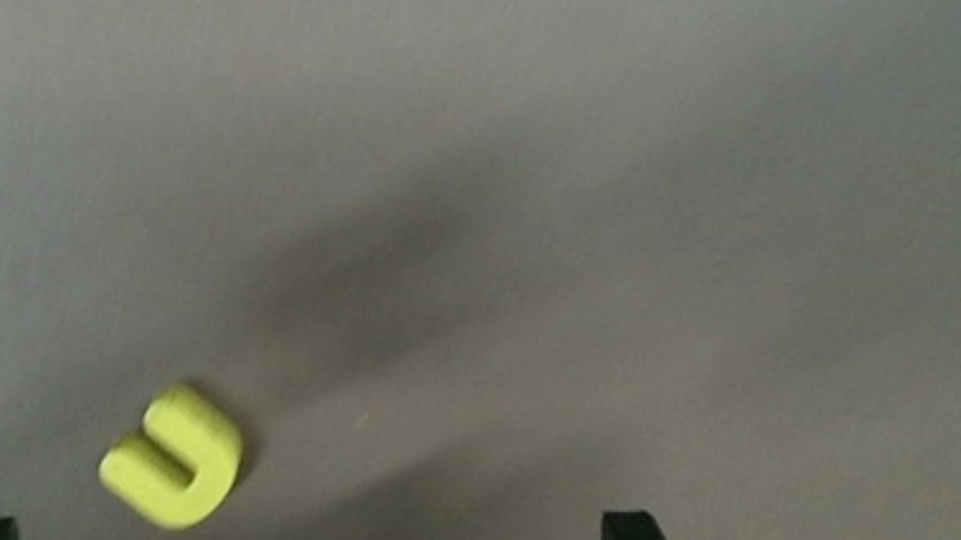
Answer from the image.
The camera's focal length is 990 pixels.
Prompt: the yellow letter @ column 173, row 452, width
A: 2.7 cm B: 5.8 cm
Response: A: 2.7 cm

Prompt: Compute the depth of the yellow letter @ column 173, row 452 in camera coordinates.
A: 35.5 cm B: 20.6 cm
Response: B: 20.6 cm

